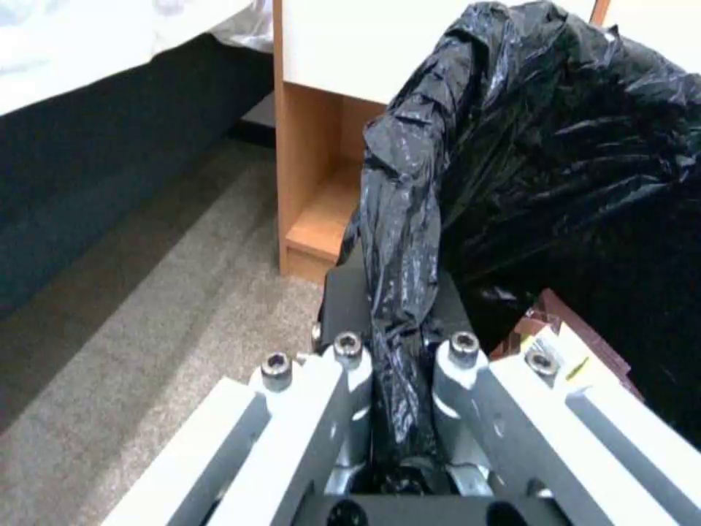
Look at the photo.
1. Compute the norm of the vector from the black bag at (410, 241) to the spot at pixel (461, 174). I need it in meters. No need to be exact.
0.07 m
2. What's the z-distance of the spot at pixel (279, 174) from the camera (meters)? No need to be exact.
0.59 m
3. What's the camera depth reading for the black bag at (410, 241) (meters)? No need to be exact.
0.11 m
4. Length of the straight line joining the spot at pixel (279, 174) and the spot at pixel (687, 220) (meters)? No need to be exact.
0.52 m
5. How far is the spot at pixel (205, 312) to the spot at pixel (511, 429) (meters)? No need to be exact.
0.61 m
